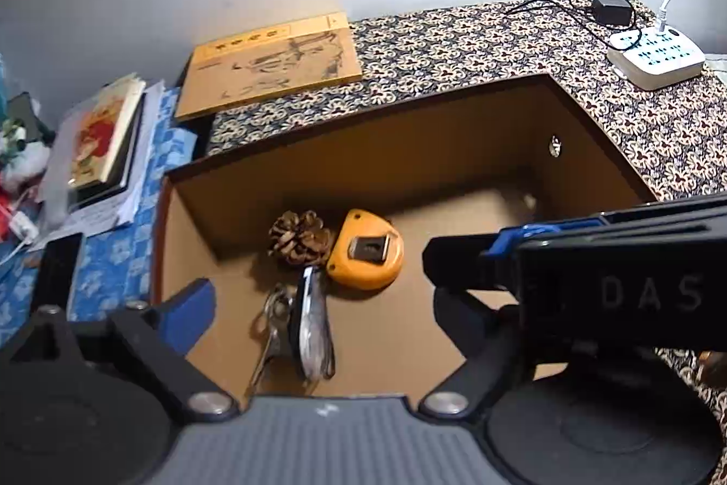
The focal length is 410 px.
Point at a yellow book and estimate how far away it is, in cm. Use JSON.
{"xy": [268, 65], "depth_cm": 52.5}
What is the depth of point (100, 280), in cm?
37.8
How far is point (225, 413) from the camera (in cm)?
5.8
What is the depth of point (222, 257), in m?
0.348
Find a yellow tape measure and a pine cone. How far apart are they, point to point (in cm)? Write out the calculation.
Yellow tape measure: at (365, 249), depth: about 31.0 cm
Pine cone: at (297, 236), depth: about 31.0 cm
Offset in the image plane: about 5.3 cm
Depth offset = 31.0 - 31.0 = 0.0 cm
Straight-line distance = sqrt(offset in the image plane^2 + depth offset^2) = sqrt(5.3^2 + 0.0^2) = 5.3 cm
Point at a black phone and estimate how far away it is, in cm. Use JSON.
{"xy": [56, 272], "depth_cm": 38.6}
